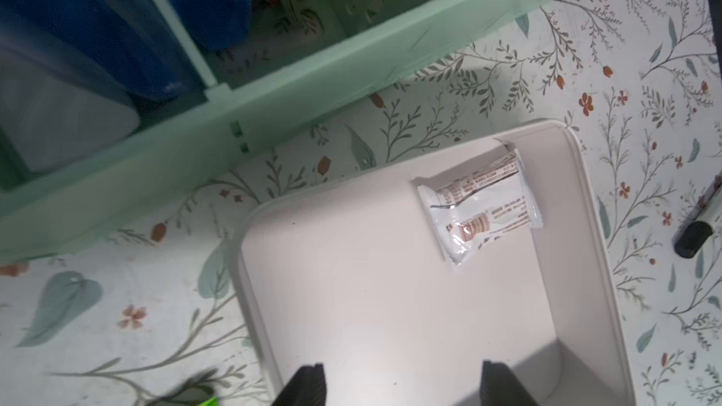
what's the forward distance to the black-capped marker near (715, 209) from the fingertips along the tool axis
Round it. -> That'd be 20 cm.
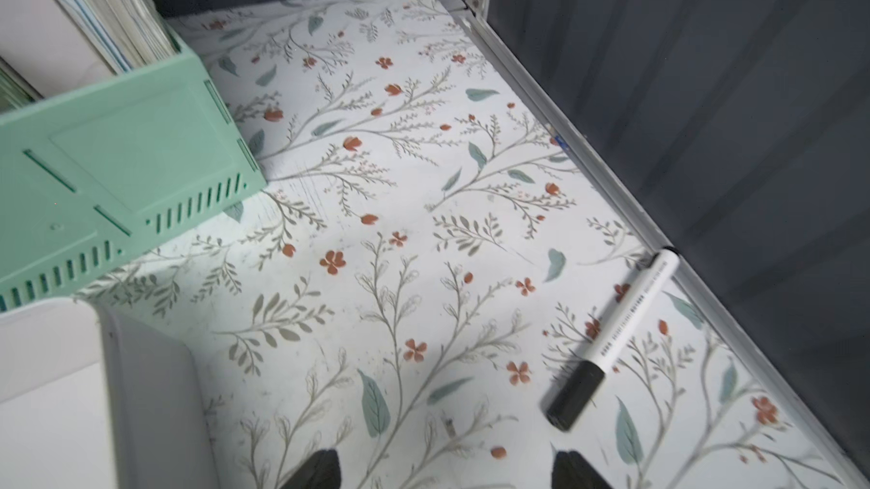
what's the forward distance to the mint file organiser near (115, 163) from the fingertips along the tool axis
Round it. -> That'd be 12 cm.
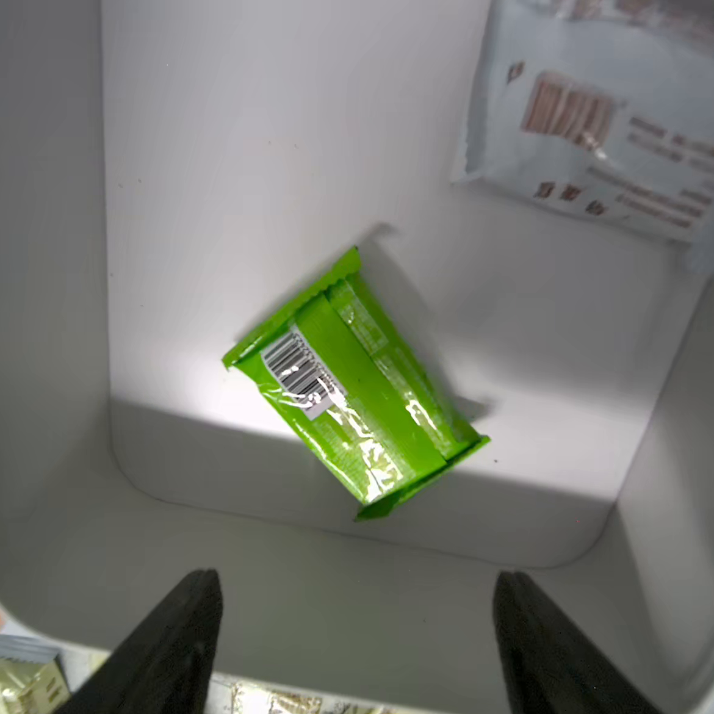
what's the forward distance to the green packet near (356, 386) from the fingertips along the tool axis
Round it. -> That'd be 5 cm.
